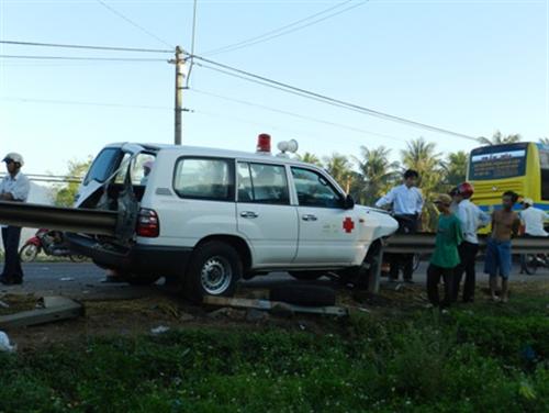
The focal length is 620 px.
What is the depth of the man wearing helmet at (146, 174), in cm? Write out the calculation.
Edge pixels: (149, 160), (142, 185)
Real size: about 31.2 cm
Apparent size = sqrt((149 - 142)^2 + (185 - 160)^2) = 26 px
Depth = focal length * real size / apparent size = 620 * 31.2 / 26 = 744.0 cm
